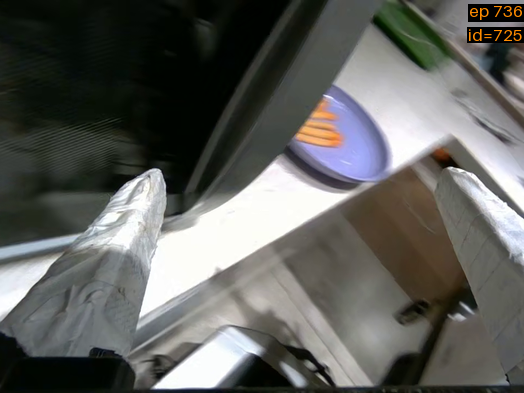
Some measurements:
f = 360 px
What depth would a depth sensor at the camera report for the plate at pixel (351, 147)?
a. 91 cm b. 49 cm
b
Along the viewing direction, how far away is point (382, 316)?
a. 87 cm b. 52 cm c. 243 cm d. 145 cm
d
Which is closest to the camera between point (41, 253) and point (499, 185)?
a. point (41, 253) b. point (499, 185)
a
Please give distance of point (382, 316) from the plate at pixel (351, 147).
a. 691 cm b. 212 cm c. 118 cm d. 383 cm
c
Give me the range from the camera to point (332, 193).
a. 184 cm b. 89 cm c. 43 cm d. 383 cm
c
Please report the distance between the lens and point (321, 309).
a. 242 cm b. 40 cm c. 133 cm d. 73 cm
c
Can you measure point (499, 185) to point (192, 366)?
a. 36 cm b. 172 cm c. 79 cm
c
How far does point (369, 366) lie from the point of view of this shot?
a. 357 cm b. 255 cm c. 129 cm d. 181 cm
c
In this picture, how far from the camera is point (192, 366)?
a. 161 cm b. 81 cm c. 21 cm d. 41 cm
b
